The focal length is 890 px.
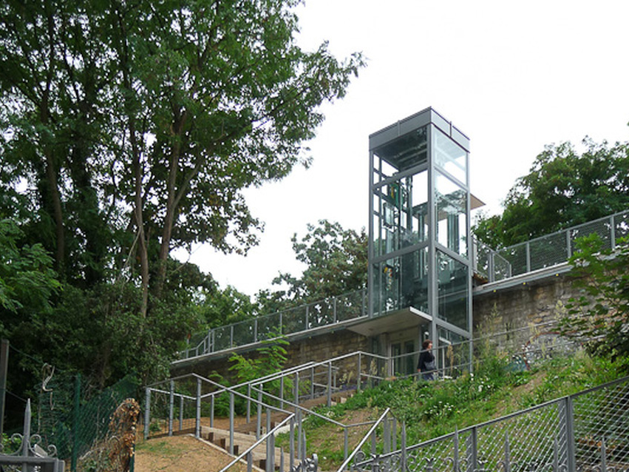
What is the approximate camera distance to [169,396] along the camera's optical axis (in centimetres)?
1723

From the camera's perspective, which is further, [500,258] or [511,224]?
[511,224]

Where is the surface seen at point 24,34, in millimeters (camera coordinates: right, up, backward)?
(-6508, 4513, -20066)

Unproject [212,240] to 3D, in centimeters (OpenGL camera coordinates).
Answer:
(-265, -12, -2321)

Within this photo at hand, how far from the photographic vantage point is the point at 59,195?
66.5 feet

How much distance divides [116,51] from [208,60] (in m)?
2.10

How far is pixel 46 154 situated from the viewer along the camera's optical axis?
19.4 metres

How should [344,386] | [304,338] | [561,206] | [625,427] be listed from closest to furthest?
1. [625,427]
2. [344,386]
3. [304,338]
4. [561,206]

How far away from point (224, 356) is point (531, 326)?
1182 cm

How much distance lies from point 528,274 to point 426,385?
5.16m

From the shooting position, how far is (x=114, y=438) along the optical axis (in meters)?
11.5

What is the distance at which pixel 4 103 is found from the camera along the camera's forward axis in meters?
20.5

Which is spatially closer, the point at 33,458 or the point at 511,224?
the point at 33,458

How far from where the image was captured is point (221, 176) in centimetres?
2293

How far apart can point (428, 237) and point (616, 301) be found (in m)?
10.8

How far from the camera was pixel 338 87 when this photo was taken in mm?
21467

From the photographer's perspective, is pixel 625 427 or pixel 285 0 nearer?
pixel 625 427

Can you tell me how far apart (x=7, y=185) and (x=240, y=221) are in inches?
255

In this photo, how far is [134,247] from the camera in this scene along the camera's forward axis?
771 inches

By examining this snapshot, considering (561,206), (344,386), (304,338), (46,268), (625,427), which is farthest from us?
(561,206)

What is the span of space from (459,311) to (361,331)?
249cm

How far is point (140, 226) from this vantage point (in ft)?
63.9

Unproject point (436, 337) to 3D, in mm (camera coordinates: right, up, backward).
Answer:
(2843, -2369, -20851)
